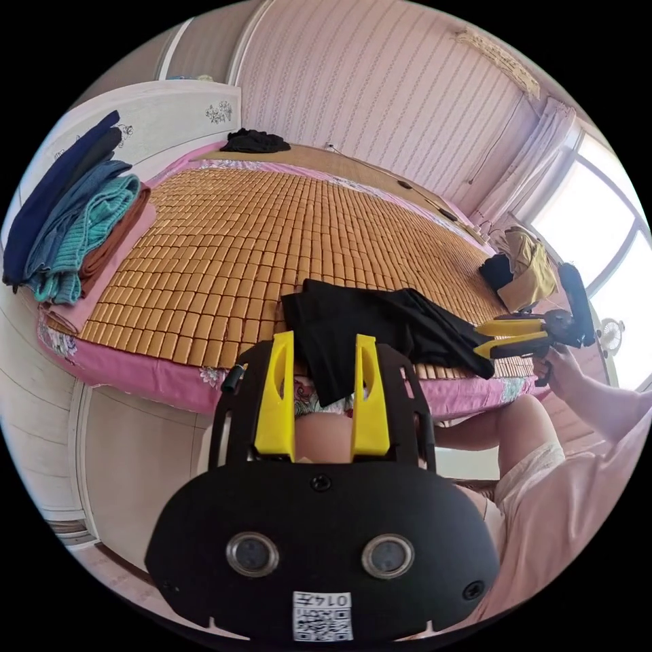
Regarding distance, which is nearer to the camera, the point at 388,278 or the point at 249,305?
the point at 249,305

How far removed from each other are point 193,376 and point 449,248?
1.053m

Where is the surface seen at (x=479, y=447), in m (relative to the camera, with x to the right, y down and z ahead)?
(0.616, 0.469, 0.548)

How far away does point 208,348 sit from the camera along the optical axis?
25.1 centimetres

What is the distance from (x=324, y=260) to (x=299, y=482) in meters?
0.429

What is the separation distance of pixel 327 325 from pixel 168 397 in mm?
292

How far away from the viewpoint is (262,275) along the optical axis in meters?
0.347

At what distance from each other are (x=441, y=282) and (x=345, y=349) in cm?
46.4

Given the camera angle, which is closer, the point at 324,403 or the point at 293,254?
the point at 324,403

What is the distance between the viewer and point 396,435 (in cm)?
6.4

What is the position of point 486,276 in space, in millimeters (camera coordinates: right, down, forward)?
(765, -270, 713)

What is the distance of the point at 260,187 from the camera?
0.566 metres

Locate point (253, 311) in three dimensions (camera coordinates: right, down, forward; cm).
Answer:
(-12.4, -3.4, 30.4)

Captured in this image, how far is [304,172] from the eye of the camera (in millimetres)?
776

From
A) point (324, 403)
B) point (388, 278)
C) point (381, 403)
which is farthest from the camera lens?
point (388, 278)

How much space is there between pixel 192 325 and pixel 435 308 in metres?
0.510

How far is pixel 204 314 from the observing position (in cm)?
27.6

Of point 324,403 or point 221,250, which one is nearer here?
point 324,403

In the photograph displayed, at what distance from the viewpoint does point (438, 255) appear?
668 mm

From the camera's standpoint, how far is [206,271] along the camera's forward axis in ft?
1.038

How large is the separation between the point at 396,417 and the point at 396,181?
180.5 cm

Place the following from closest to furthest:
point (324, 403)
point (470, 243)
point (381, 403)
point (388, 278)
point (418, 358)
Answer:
point (381, 403) → point (324, 403) → point (418, 358) → point (388, 278) → point (470, 243)

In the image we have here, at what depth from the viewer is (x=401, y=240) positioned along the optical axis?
0.622 meters
